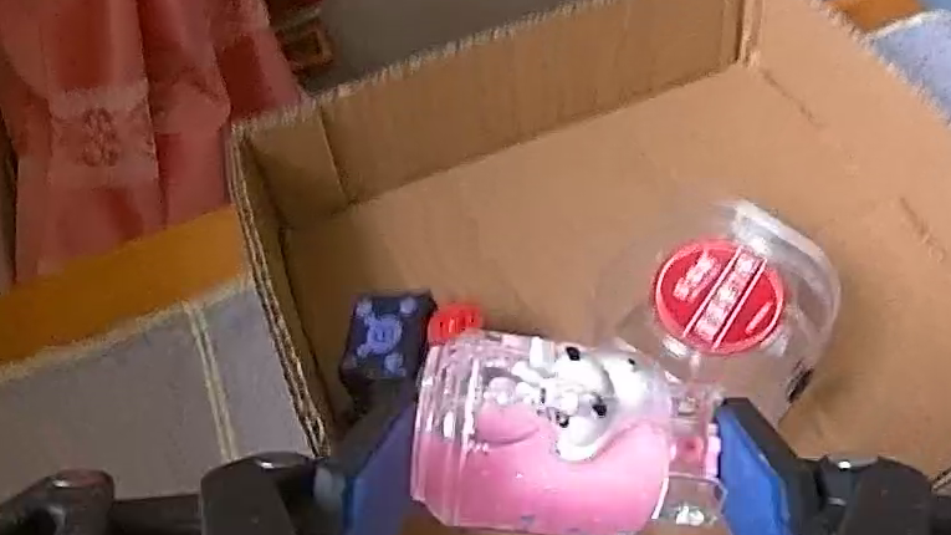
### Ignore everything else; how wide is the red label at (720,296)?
4.4 centimeters

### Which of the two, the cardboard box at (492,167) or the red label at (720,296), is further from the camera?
the cardboard box

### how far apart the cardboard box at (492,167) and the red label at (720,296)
14.7 centimeters

